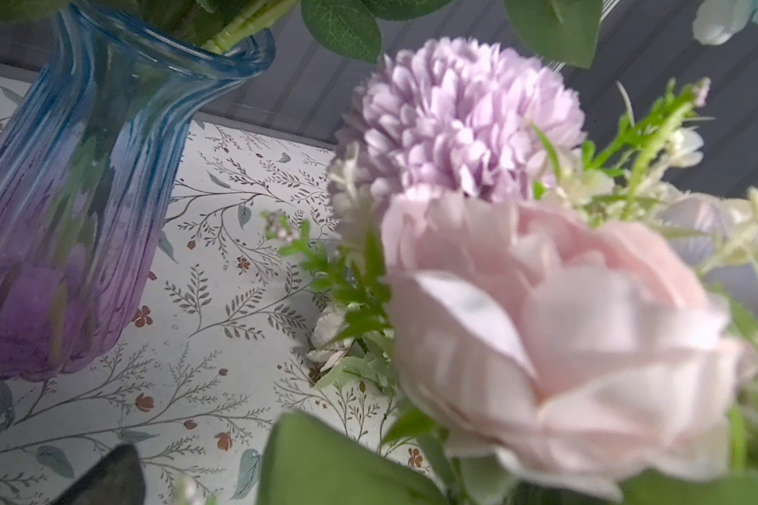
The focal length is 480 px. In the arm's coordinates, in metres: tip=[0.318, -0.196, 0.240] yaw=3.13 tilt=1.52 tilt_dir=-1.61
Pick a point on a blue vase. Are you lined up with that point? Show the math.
Blue vase: pixel (79, 195)
Going straight down, the gripper lands: below the picture
Gap right in the picture ≈ -0.103 m
Gap up in the picture ≈ 0.142 m
Picture right, in the arm's axes = (cos(yaw), sin(yaw)) = (cos(3.13), sin(3.13)) = (-1.000, 0.012)
Picture up, in the arm's axes = (-sin(yaw), cos(yaw)) = (-0.012, -1.000)
Move = gap right · picture right + gap up · picture up = -0.103 · (-1.000, 0.012) + 0.142 · (-0.012, -1.000) = (0.101, -0.143) m
Target = tip + move = (0.318, -0.196) + (0.101, -0.143) = (0.419, -0.339) m
Length of the move = √(0.101² + (-0.143)²) = 0.175 m
Lined up (within 0.02 m)? 0.175 ≥ 0.02, so no
